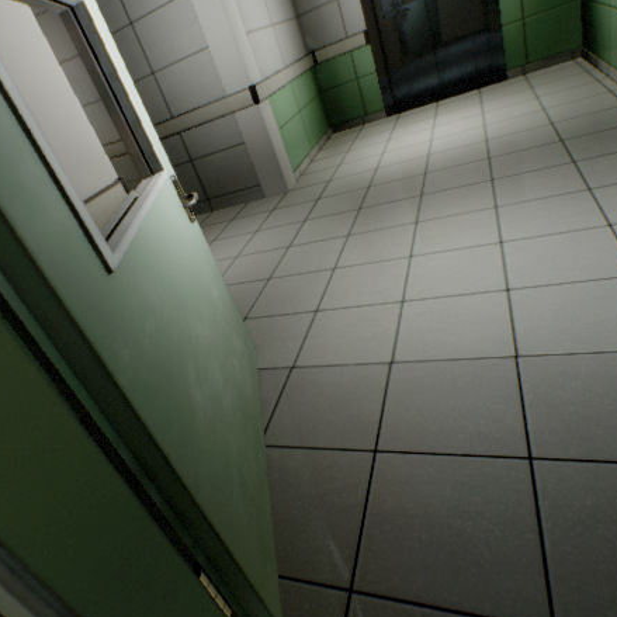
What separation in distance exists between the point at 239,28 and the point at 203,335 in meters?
4.00

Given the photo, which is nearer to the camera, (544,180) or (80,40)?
(80,40)

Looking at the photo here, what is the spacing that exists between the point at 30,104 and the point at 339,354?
172cm

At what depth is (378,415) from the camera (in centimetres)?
189

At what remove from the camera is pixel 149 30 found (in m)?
4.35

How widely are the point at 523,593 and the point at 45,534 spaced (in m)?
1.18

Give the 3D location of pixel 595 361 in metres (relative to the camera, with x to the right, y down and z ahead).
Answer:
(1.05, 0.19, 1.81)

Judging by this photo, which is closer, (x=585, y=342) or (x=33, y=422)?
(x=33, y=422)

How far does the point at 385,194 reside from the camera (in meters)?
3.96

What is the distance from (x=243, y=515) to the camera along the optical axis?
1282 mm

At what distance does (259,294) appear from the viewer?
3.13 metres

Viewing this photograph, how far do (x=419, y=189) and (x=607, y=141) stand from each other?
1.27 metres

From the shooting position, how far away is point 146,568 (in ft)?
2.75

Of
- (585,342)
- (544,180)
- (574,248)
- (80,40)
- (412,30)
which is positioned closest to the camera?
(80,40)

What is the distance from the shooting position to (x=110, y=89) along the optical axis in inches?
61.9

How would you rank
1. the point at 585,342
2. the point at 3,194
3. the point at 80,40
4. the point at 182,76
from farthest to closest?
1. the point at 182,76
2. the point at 585,342
3. the point at 80,40
4. the point at 3,194

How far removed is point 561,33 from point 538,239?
4414 mm

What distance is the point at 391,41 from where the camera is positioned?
6.06 meters

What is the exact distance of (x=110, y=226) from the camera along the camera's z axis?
1.19m

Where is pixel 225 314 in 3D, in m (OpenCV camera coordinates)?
(-0.39, 0.02, 2.02)

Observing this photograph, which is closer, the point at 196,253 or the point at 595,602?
the point at 595,602

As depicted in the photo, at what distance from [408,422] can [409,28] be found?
5.85 meters

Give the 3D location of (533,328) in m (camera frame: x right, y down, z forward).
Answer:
(0.94, 0.08, 2.06)
